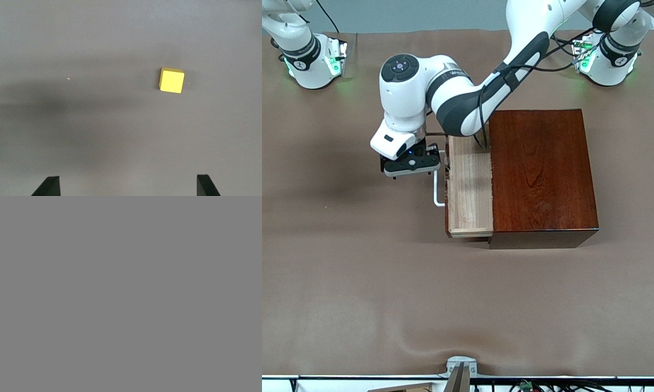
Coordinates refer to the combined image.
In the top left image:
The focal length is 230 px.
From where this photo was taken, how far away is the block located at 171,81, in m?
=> Somewhere near 0.542 metres.
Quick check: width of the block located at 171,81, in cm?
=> Close to 5.4 centimetres.
